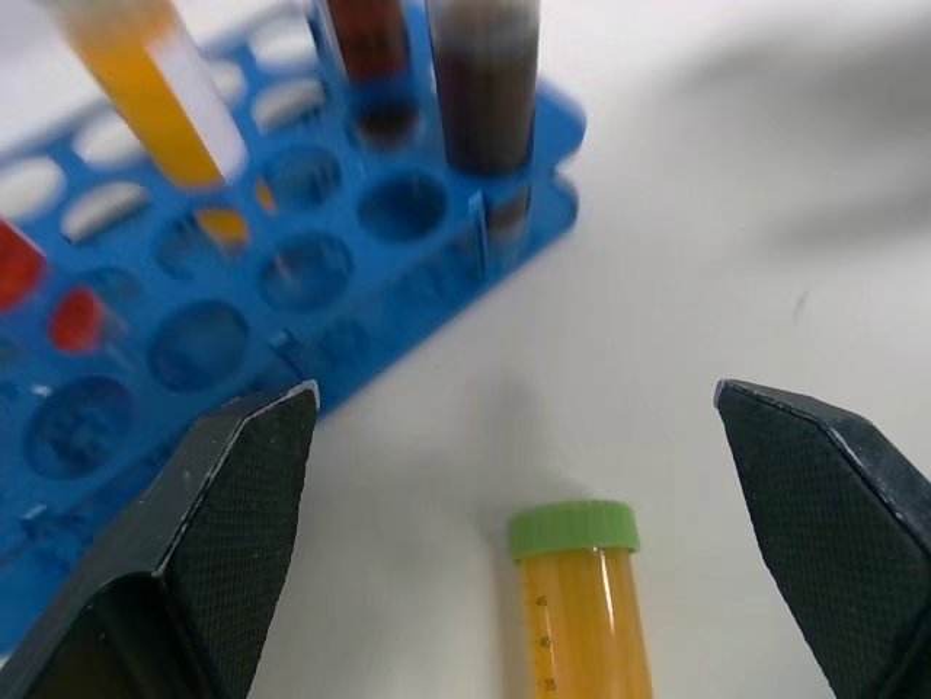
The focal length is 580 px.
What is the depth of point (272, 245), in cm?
16.6
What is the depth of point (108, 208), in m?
0.176
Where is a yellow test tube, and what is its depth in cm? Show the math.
Pixel: (570, 546)
Edges: (527, 607), (635, 598)
Size in pixels = √((635 − 527)² + (607 − 598)²) = 108 px
Actual size ≈ 2.6 cm
Distance from the camera = focal length × actual size / size in pixels = 580 × 2.6 / 108 = 14.0 cm
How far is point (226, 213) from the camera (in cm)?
17.3
